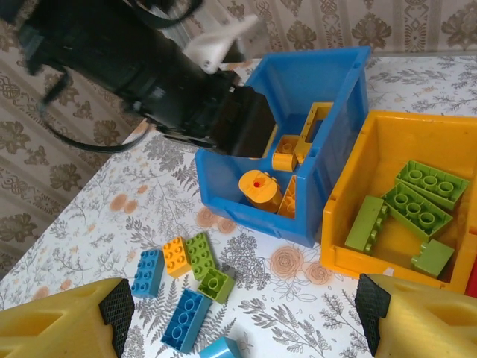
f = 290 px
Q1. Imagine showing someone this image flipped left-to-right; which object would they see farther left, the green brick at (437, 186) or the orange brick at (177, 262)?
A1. the green brick

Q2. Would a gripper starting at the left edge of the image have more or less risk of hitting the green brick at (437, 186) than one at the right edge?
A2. less

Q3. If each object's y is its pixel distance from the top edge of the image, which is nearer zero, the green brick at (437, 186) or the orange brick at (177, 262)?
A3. the green brick

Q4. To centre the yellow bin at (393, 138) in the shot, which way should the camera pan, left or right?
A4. right

